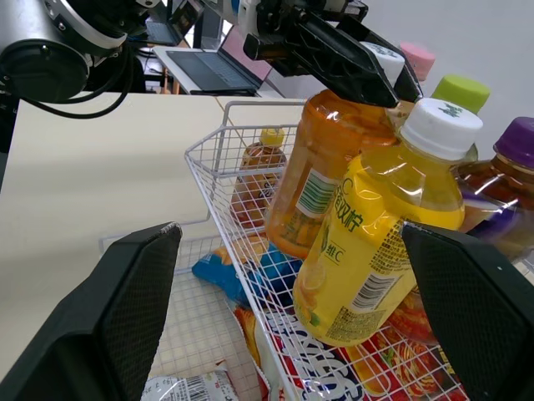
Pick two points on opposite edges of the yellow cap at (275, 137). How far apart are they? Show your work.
Real size ~ 2.9 cm
Edge pixels: (260, 137), (284, 137)
Size in the image = 284 - 260 = 24 px
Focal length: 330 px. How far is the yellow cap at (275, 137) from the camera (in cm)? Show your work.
Distance = focal length * real size / size in the image = 330 * 2.9 / 24 = 39.9 cm
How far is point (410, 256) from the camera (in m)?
0.101
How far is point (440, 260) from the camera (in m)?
0.083
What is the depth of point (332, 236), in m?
0.175
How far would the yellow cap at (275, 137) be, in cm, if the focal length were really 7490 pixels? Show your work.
Distance = focal length * real size / size in the image = 7490 * 2.9 / 24 = 905.0 cm
